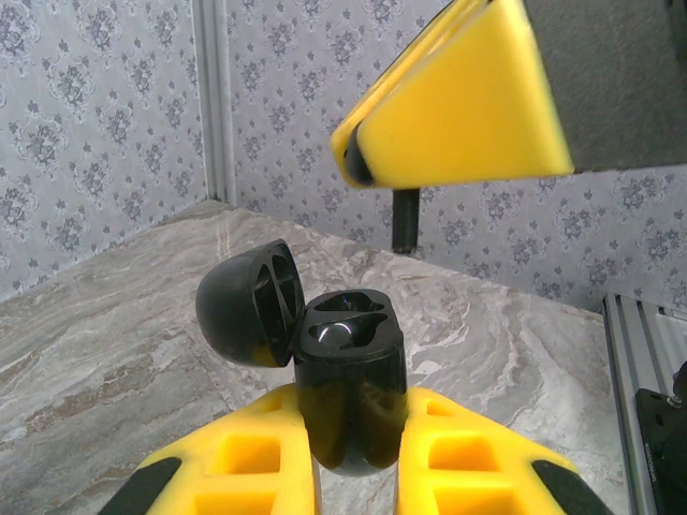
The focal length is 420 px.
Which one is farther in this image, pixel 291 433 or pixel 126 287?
pixel 126 287

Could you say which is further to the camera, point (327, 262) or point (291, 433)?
point (327, 262)

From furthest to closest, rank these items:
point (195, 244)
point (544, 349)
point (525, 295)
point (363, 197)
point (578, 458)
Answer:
point (363, 197), point (195, 244), point (525, 295), point (544, 349), point (578, 458)

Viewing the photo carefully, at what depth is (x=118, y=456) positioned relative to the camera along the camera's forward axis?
36.0cm

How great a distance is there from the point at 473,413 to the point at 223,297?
0.049 meters

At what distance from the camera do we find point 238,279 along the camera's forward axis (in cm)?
7.1

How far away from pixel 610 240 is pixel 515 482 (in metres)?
0.677

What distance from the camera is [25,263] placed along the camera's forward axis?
1.813 ft

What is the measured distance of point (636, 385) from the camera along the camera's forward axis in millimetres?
487

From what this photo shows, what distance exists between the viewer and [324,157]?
756 millimetres

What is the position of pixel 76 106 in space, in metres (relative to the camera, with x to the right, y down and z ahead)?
(-0.367, -0.204, 0.562)

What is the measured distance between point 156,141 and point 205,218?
150mm

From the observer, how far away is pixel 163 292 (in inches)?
22.01

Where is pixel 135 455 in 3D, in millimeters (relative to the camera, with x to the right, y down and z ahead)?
(-185, 172, 363)

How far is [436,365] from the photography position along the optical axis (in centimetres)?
48.9

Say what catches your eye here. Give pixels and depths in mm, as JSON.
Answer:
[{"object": "open black case", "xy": [346, 354], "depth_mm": 69}, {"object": "black earbud", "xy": [352, 381], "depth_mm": 68}]

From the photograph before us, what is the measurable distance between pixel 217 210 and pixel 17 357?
0.403 meters

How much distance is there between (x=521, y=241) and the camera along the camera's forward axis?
678mm
